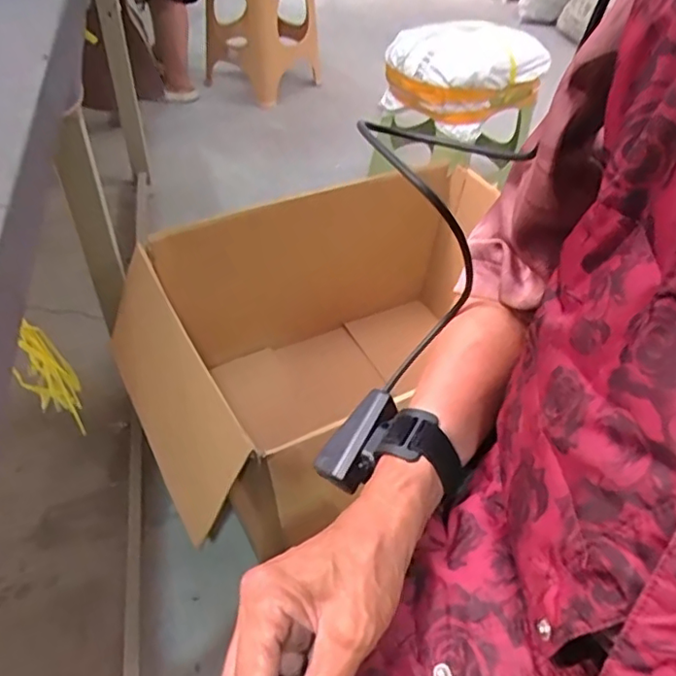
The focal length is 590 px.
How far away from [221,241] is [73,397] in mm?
509

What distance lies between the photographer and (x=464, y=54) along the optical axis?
4.740ft

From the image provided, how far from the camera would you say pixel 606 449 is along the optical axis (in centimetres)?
22.7

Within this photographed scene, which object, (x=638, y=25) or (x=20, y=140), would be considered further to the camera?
(x=20, y=140)

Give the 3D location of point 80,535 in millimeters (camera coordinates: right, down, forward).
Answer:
(-446, 342, 1014)

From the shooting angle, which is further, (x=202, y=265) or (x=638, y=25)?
(x=202, y=265)

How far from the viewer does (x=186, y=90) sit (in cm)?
240.0

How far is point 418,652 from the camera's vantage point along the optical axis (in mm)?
318

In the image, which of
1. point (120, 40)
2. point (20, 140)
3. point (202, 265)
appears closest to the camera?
point (20, 140)

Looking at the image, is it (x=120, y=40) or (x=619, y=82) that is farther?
(x=120, y=40)

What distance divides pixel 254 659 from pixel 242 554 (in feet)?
2.56

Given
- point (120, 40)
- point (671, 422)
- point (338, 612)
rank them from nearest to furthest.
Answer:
point (671, 422) → point (338, 612) → point (120, 40)

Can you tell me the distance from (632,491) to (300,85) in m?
2.59

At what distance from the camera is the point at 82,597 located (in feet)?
3.06

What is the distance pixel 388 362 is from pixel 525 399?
1.19 m

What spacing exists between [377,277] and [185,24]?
1.70 metres

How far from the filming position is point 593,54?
25.4 centimetres

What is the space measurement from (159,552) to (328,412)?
1.810 ft

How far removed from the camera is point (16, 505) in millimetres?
1020

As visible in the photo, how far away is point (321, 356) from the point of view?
1409 mm

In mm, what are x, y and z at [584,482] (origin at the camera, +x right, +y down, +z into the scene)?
(99, 58, 237)

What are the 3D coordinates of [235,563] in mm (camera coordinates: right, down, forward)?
(-176, 388, 1008)

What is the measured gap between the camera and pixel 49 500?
1.04 m
